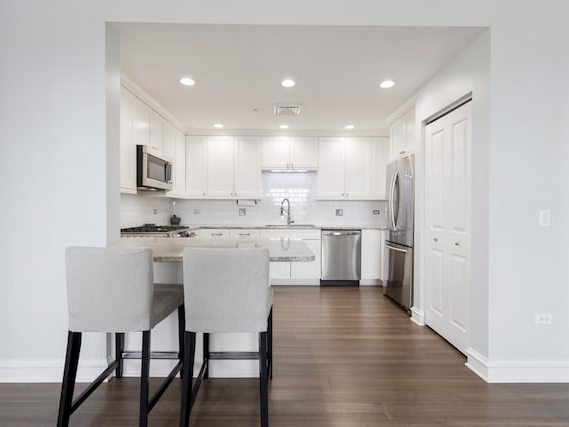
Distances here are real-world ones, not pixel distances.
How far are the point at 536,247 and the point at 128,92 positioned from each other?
361cm

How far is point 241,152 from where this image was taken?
520 cm

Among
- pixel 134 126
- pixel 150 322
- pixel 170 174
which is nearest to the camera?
pixel 150 322

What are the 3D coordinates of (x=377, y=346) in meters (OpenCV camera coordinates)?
(0.78, 1.13, 2.78)

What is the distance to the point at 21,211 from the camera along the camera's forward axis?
212cm

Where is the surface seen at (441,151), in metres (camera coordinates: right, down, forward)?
(1.40, -0.56, 2.95)

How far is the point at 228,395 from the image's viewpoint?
6.62ft

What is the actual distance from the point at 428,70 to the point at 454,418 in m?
2.67

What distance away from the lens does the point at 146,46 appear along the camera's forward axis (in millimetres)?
2462

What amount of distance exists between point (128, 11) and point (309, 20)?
121 centimetres

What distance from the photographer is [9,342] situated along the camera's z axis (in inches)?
84.0

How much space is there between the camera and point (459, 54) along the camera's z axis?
260 centimetres

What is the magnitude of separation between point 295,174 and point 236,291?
162 inches

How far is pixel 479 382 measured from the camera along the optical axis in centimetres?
221

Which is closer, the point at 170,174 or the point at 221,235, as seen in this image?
the point at 170,174

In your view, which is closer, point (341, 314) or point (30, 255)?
point (30, 255)

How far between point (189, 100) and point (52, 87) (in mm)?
1731

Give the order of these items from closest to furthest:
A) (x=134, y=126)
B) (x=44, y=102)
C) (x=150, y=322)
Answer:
1. (x=150, y=322)
2. (x=44, y=102)
3. (x=134, y=126)

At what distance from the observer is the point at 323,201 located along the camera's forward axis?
557 cm

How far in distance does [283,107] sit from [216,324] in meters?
2.93

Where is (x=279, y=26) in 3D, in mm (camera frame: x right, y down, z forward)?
(-37, -1274, 2216)

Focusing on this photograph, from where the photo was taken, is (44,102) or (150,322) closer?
(150,322)

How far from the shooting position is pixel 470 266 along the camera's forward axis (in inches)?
97.3
